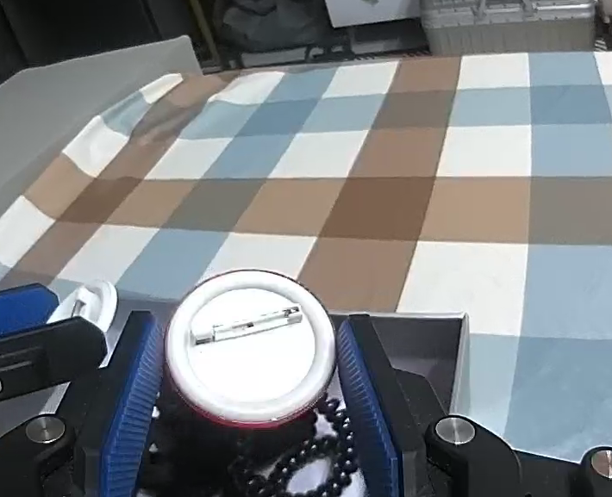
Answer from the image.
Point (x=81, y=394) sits 86 mm from the camera.
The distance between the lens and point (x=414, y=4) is 1528 mm.
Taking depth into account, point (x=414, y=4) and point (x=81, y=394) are 1688 mm apart.
